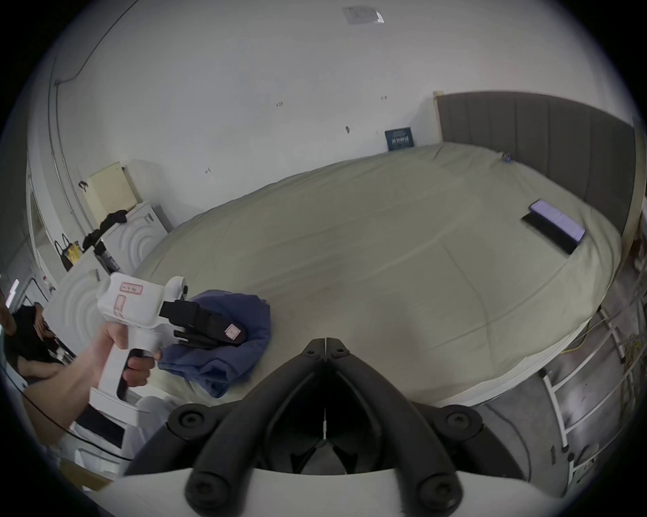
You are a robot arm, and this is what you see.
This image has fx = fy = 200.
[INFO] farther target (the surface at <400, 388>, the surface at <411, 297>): The surface at <411, 297>.
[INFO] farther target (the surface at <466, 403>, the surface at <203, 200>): The surface at <203, 200>.
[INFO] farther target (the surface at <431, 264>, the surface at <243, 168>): The surface at <243, 168>.
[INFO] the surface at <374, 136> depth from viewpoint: 102.2cm.
